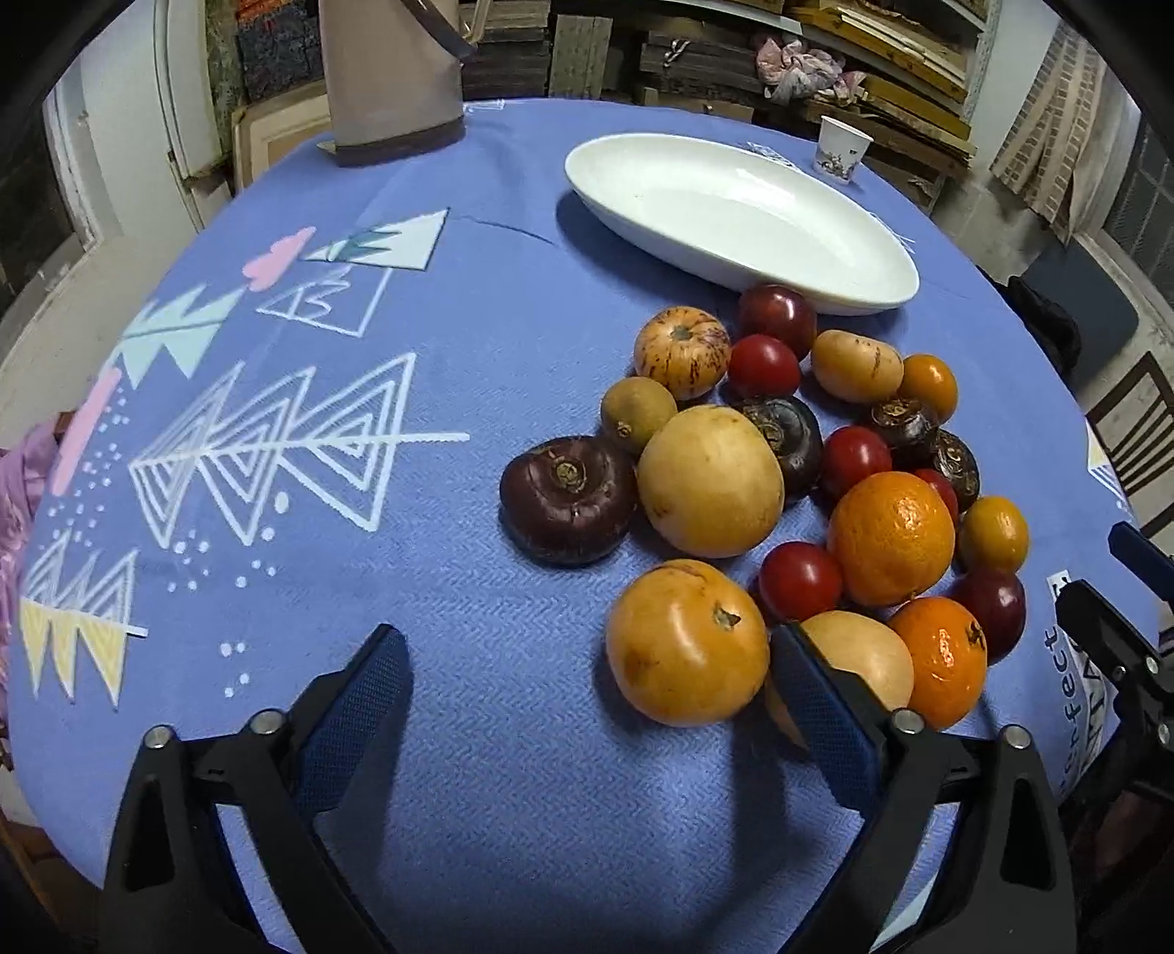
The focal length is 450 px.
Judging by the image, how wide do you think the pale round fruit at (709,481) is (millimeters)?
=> 41 millimeters
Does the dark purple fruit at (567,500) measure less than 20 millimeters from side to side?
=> no
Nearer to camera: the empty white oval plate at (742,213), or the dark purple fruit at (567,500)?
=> the dark purple fruit
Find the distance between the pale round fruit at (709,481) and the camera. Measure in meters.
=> 0.117 meters
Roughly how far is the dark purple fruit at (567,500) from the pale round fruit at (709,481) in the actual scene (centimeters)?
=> 4.2 centimeters
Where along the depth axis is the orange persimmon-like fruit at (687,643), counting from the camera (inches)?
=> 3.9 inches
